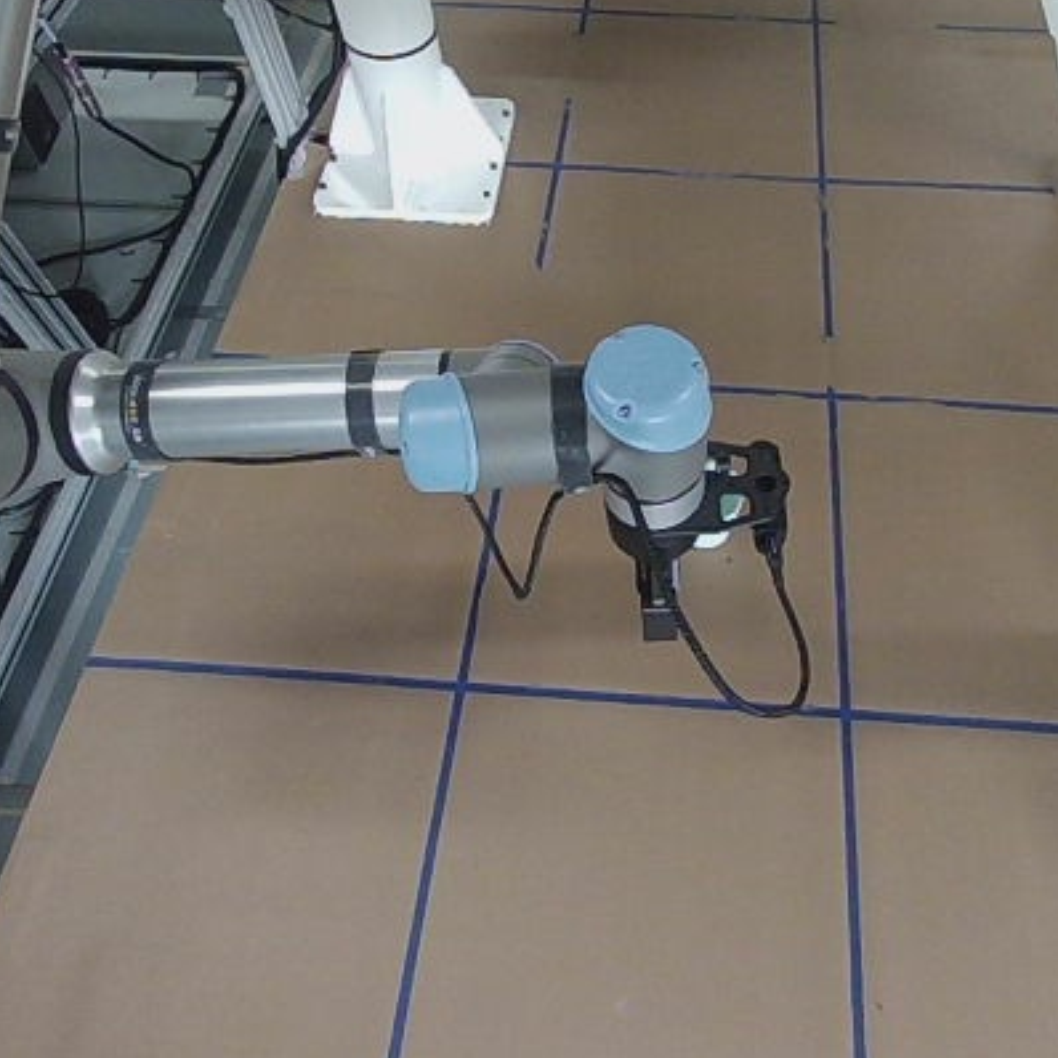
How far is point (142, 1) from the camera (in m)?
3.239
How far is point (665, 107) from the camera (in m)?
1.564
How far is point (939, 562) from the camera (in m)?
1.107
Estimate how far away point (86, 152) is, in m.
2.610
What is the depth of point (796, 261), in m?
1.372
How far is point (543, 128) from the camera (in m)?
1.530
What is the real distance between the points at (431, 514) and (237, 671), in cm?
26.0
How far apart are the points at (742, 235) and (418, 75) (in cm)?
49.2
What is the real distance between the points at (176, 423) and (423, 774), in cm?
45.2
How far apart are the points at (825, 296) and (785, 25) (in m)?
0.626
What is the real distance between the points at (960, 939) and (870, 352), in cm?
67.8
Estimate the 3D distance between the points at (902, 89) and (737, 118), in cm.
27.9
